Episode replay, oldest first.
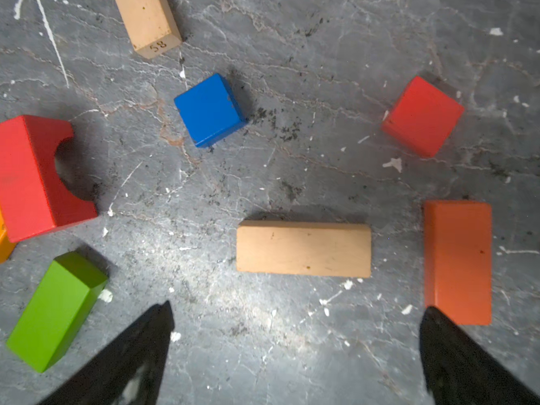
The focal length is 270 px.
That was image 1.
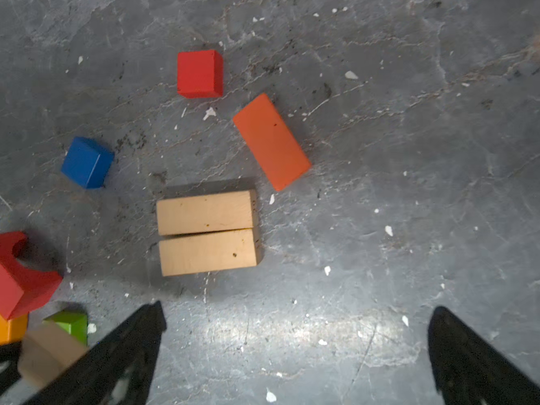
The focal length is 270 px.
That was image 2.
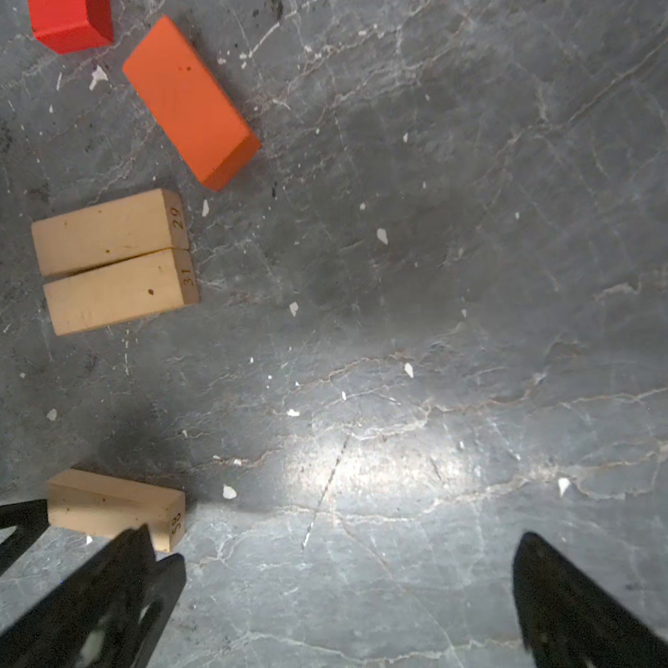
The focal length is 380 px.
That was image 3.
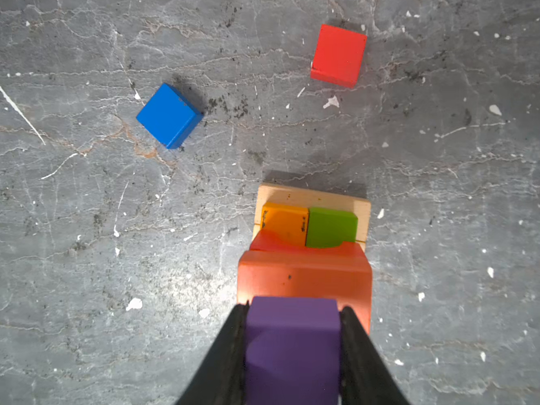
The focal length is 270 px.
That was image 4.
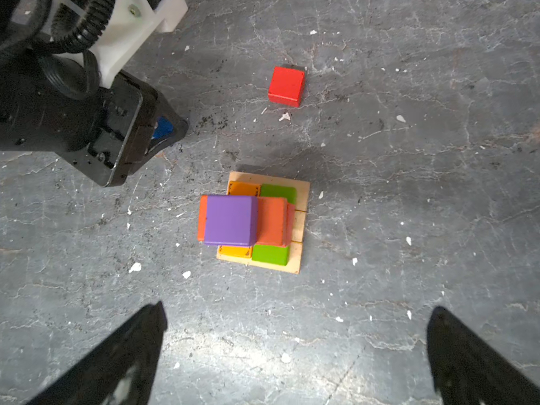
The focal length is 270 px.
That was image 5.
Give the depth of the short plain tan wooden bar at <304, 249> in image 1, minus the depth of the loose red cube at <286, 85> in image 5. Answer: -111 mm
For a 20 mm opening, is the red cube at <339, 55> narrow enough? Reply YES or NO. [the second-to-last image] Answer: NO
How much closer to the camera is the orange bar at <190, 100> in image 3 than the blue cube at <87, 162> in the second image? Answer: 61 mm
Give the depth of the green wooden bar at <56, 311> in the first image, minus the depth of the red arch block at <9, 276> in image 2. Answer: -48 mm
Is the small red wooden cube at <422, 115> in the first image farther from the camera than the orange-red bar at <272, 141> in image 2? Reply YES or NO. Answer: NO
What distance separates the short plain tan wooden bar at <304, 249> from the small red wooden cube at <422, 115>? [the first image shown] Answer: 93 mm
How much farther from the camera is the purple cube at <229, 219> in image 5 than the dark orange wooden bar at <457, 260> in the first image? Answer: 25 mm
